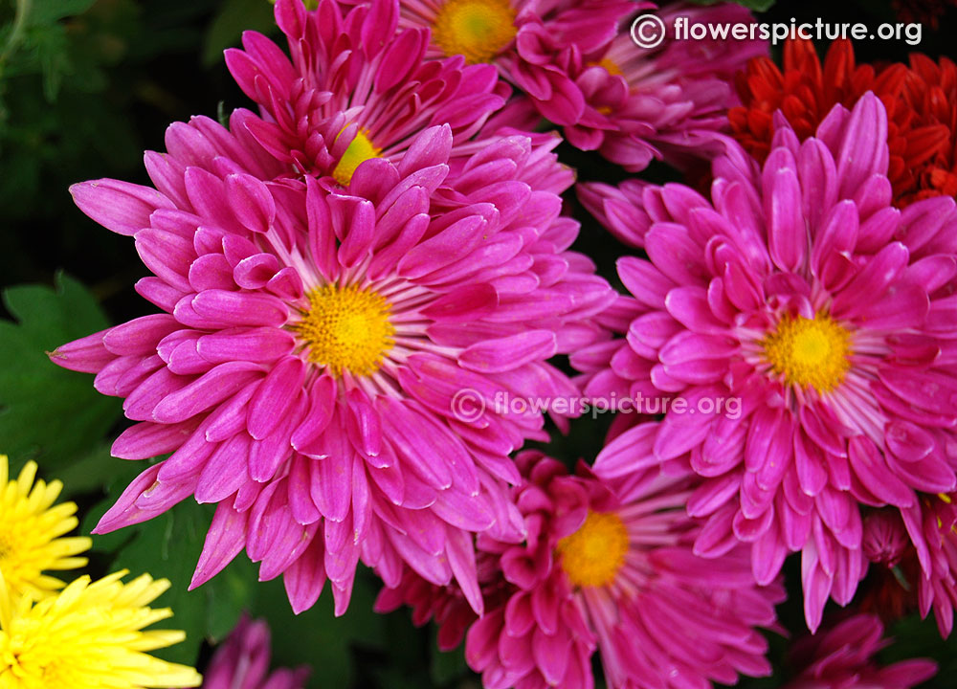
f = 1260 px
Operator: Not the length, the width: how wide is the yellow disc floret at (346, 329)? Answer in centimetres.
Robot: 1.3 centimeters
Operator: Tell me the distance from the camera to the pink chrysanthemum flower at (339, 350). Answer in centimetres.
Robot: 17.6 centimeters
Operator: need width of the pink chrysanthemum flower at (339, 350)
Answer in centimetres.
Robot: 7.5 centimeters
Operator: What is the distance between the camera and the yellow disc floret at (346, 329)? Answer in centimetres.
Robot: 17.7 centimeters
